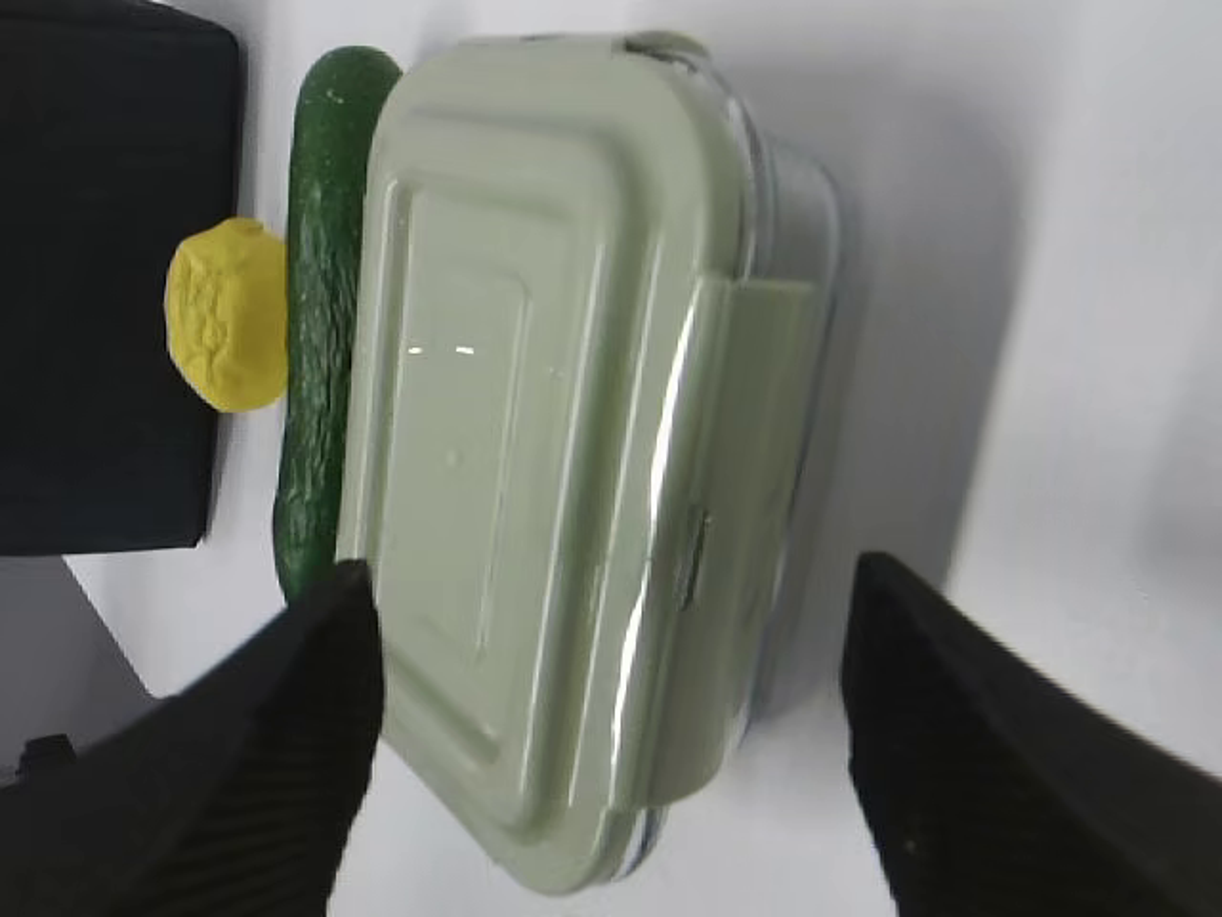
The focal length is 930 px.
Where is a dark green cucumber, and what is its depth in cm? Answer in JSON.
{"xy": [346, 86], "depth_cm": 25.5}
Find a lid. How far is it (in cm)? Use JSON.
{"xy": [545, 358], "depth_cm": 14.8}
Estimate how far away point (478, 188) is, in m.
0.160
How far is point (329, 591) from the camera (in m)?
0.104
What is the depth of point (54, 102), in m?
0.342
